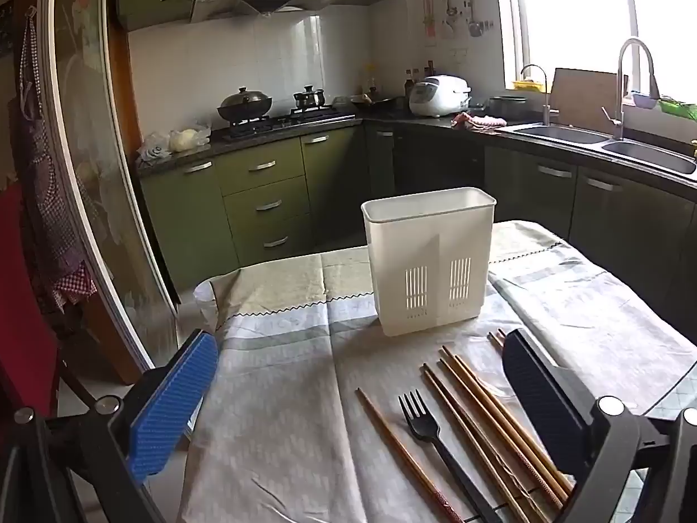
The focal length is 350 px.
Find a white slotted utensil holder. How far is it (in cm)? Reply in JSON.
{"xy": [427, 261], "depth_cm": 36.8}
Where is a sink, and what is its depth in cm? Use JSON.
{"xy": [614, 145], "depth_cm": 99.5}
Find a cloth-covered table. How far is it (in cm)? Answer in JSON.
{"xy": [272, 408], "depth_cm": 32.3}
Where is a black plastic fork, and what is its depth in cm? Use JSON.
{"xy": [443, 453], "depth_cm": 25.6}
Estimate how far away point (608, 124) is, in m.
1.115
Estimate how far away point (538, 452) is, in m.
0.233
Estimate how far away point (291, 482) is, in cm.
24.3
